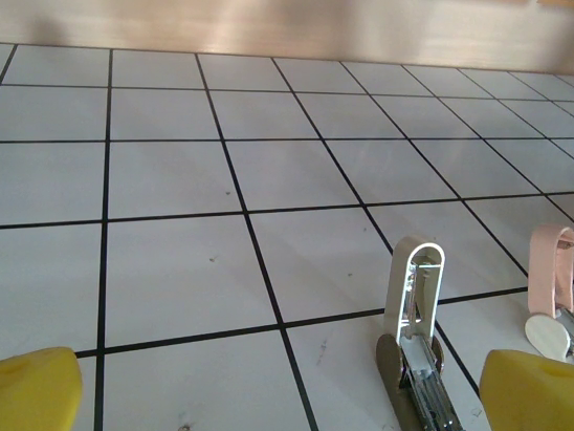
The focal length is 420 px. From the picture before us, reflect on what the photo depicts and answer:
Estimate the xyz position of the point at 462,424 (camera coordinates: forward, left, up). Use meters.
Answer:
(0.219, -0.093, -0.110)

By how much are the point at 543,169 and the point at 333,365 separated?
1.171 ft

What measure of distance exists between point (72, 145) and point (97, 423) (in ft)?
0.766

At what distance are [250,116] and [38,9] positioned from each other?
264 millimetres

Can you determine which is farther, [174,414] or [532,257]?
[532,257]

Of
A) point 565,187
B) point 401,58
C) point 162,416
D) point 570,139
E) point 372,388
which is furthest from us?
point 401,58

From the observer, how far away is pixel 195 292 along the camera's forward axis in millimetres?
251

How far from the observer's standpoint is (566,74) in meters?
0.726

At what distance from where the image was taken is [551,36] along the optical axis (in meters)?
0.669

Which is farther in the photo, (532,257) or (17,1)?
(17,1)

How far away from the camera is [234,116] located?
0.417 meters

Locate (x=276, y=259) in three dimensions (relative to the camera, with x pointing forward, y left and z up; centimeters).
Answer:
(28.3, 0.8, -3.0)

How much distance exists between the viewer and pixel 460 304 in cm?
28.2

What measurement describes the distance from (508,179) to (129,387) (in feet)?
1.277

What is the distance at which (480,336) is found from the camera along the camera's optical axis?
265mm

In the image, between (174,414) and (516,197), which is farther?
(516,197)

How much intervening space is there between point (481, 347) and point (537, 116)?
0.426 m

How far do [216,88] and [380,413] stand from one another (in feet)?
1.195

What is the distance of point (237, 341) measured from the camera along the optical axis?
0.231 metres

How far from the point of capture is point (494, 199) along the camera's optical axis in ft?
1.273

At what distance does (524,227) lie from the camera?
14.31 inches

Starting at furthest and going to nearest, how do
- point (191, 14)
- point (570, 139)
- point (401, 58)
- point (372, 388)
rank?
point (401, 58)
point (570, 139)
point (191, 14)
point (372, 388)

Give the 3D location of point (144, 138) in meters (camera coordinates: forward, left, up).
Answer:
(0.361, 0.126, 0.067)
